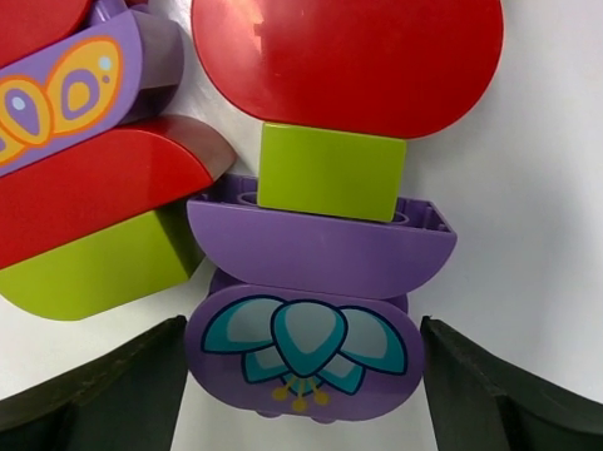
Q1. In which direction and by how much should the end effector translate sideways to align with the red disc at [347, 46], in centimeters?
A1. right 1.1

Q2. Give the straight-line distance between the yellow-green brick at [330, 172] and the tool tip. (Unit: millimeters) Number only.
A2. 59

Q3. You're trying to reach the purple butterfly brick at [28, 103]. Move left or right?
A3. left

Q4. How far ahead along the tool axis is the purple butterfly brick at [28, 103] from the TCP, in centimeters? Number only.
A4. 1.1

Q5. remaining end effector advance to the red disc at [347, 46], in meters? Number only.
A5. 0.015

